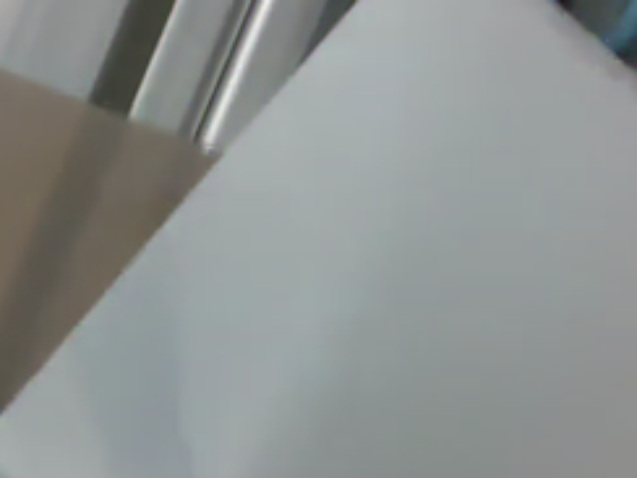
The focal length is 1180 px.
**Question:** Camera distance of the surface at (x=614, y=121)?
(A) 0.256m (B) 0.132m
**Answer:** (A) 0.256m

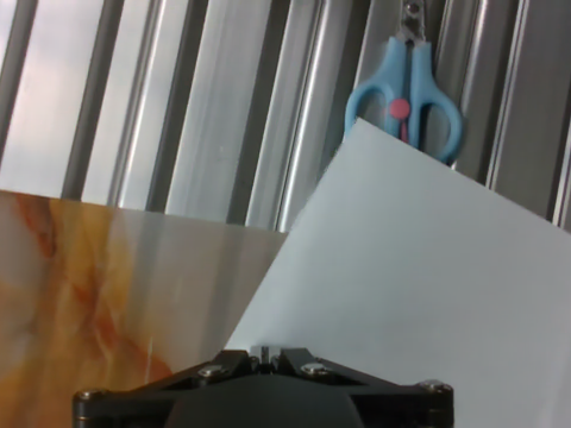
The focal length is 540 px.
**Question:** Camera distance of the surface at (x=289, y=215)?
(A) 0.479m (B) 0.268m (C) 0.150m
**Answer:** (B) 0.268m

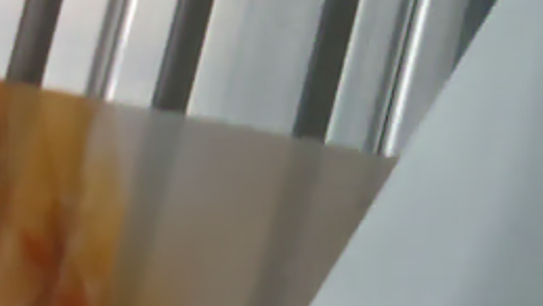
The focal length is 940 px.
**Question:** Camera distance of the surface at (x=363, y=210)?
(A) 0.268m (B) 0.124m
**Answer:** (A) 0.268m

